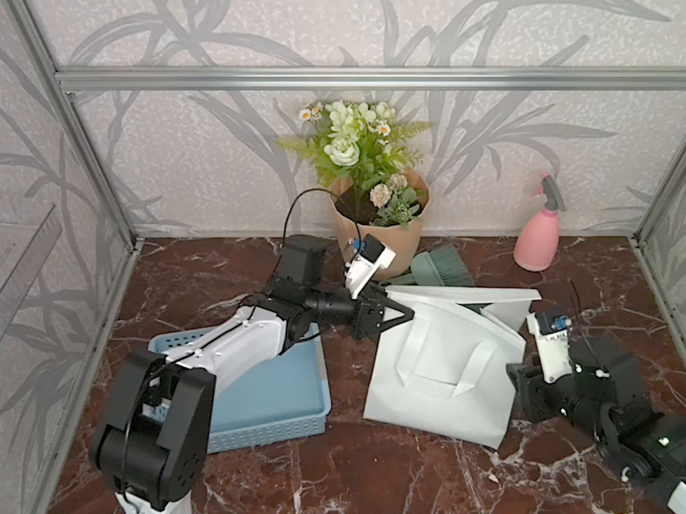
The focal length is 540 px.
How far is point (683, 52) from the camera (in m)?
0.953
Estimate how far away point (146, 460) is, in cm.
50.2
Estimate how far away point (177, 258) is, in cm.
119.7
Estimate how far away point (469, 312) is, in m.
0.799
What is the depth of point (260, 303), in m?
0.717
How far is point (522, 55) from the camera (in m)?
0.960
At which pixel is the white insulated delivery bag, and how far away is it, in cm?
(443, 368), 86.7 cm
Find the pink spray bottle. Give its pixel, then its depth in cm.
(536, 249), 114.6 cm
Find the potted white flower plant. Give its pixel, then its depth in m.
(365, 152), 0.943 m
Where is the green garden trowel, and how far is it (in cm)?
(444, 265), 116.0 cm
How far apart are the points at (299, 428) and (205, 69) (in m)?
0.647
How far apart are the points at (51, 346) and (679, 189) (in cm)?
128.4
